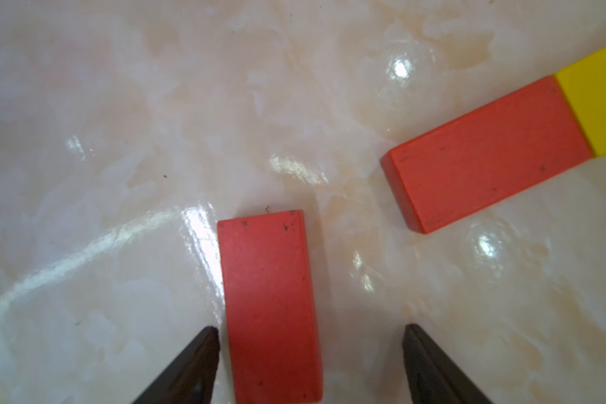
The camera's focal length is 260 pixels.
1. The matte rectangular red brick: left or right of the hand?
The matte rectangular red brick? left.
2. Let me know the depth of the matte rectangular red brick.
It's about 8.8 cm away.
